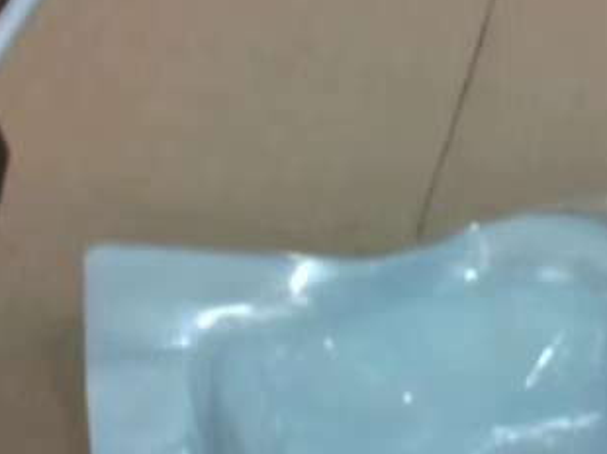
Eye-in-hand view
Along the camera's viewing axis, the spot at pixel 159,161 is 18.3 cm out.
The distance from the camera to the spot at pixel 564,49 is 19.7 cm.
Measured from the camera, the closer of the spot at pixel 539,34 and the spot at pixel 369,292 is the spot at pixel 369,292.
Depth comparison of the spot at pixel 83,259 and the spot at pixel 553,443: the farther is the spot at pixel 83,259.
